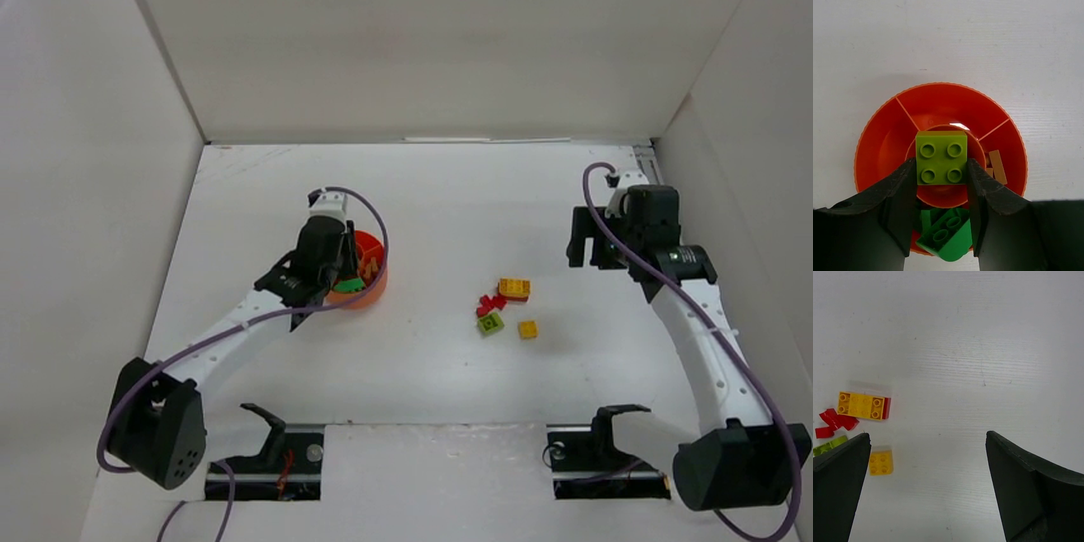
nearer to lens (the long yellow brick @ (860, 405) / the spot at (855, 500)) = spot at (855, 500)
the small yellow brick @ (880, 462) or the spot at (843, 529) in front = spot at (843, 529)
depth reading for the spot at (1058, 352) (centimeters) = 33.0
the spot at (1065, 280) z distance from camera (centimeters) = 32.7
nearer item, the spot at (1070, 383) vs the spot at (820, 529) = spot at (820, 529)
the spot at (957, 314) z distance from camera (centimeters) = 32.8
